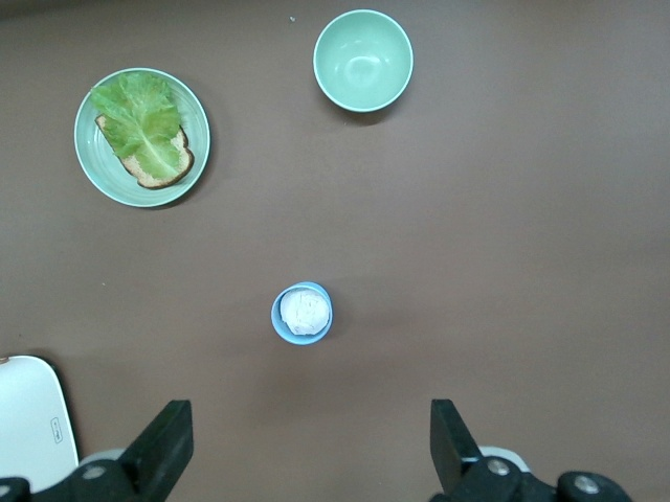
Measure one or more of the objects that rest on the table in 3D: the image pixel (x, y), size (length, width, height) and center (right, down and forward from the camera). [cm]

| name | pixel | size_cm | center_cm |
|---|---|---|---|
| green bowl | [363, 59] | [13.3, 12.9, 4.0] | [4.0, -26.5, 57.6] |

